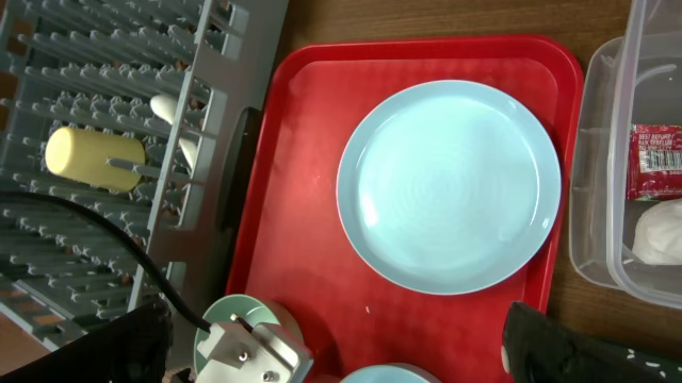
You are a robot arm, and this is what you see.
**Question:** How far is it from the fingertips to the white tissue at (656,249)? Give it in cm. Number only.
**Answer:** 23.6

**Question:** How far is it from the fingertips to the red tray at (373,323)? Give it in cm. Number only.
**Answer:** 24.5

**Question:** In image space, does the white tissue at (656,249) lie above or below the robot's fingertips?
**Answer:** above

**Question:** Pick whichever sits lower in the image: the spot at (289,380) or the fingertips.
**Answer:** the spot at (289,380)

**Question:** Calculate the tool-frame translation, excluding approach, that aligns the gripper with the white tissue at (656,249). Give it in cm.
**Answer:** 20.1 right, then 5.3 down

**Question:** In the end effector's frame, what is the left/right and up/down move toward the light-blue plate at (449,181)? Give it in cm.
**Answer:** 9.7 right, then 4.9 down

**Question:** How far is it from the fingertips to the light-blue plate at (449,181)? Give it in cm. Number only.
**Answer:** 23.8

